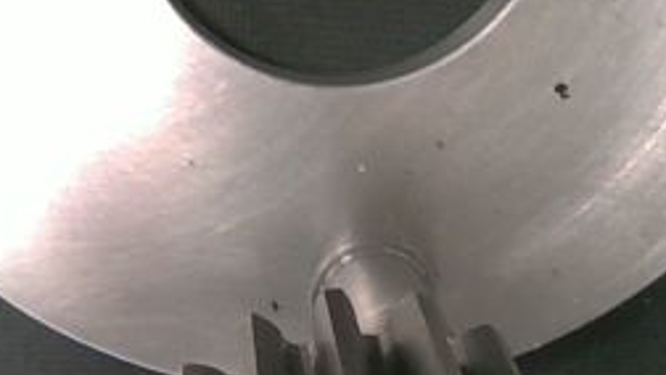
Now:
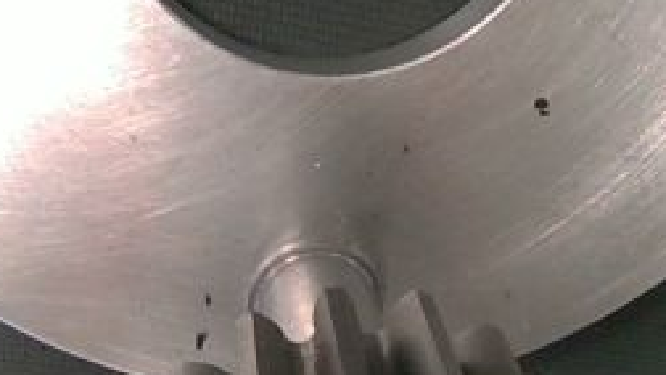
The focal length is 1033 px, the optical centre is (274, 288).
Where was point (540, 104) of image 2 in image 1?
[560, 88]
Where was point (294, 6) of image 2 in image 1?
[323, 28]
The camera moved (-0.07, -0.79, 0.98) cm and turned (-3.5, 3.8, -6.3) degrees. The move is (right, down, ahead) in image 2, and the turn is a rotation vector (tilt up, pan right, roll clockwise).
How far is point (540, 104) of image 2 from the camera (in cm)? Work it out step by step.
In image 1: (560, 88)
Lens distortion: small
Without the rotation = (560, 88) rotated by (3.5, -3.8, 6.3) degrees = (514, 55)
Disparity in y = 55 − 104 = -49 px
Pixels from centre = 55 − 288 = -233 px
Depth = (focal length × move down − pixels from centre × move ahead) / disparity = (1033 × (-0.79) − (-233) × 0.98) / (-49) = (-816.07 − (-228.34)) / (-49) = -587.73 / (-49) = 12.0 cm
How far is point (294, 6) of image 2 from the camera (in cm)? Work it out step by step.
In image 1: (323, 28)
Lens distortion: small
Without the rotation = (323, 28) rotated by (3.5, -3.8, 6.3) degrees = (287, -36)
Disparity in y = -36 − 6 = -42 px
Pixels from centre = -36 − 288 = -324 px
Depth = (focal length × move down − pixels from centre × move ahead) / disparity = (1033 × (-0.79) − (-324) × 0.98) / (-42) = (-816.07 − (-317.52)) / (-42) = -498.55 / (-42) = 11.9 cm
